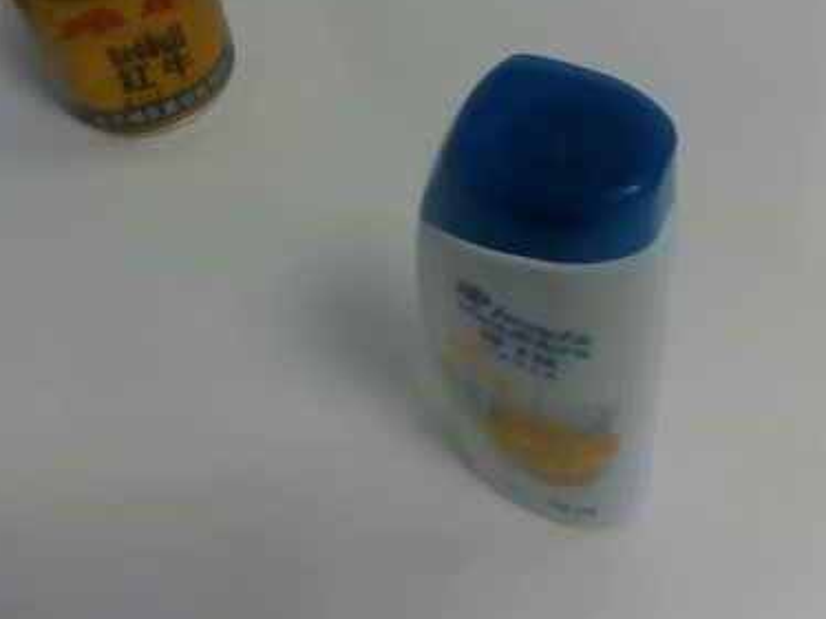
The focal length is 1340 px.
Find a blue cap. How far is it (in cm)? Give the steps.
Pixel: (555, 164)
Opposite edges: (451, 130), (669, 202)
Apparent size = √((669 - 451)² + (202 - 130)²) = 230 px
Physical size ≈ 4.6 cm
Depth = focal length · physical size / apparent size = 1340 · 4.6 / 230 = 26.8 cm
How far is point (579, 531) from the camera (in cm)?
38.2
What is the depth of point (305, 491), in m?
0.393
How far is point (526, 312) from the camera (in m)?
0.288
